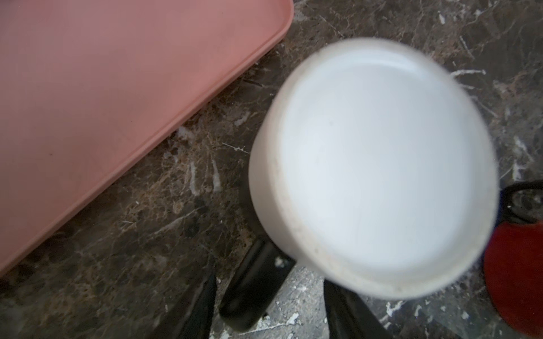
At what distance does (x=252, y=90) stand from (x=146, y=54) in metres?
0.087

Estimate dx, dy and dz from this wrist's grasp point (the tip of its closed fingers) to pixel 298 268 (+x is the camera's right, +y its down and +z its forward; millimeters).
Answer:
(22, 18, 47)

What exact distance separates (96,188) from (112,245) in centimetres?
3.8

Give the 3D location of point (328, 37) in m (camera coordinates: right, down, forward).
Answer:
(0.056, -0.115, 0.178)

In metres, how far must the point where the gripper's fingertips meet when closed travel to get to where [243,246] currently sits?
0.048

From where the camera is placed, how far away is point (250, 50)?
0.162 meters

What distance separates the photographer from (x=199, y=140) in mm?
148

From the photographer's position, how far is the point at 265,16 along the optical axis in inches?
6.66

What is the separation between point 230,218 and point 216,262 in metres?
0.030

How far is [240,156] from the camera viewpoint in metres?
0.150

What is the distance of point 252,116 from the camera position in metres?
0.156

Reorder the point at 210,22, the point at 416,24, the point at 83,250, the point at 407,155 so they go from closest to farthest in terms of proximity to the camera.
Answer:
the point at 407,155, the point at 83,250, the point at 210,22, the point at 416,24

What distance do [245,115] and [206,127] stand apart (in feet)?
0.107

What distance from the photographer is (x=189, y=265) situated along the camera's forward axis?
0.436 ft

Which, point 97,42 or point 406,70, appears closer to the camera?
point 406,70

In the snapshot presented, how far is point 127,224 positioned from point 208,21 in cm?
16.4

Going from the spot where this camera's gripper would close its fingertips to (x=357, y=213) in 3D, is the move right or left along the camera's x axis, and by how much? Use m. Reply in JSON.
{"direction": "right", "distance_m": 0.026}

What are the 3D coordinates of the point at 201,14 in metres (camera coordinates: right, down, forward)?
(-0.058, -0.124, 0.162)

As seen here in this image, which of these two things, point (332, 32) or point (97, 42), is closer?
point (97, 42)

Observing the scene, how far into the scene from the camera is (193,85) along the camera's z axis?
0.151 metres

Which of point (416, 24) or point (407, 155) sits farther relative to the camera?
point (416, 24)

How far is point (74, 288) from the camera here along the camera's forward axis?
12.3 cm

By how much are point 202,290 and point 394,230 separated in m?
0.072

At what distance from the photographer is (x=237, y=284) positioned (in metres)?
0.090

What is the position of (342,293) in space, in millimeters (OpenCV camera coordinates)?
(27, 42, 68)

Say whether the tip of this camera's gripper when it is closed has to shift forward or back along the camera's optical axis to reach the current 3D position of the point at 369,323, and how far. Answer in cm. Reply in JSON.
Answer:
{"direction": "back", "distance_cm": 3.7}

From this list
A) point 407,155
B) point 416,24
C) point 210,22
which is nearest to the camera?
point 407,155
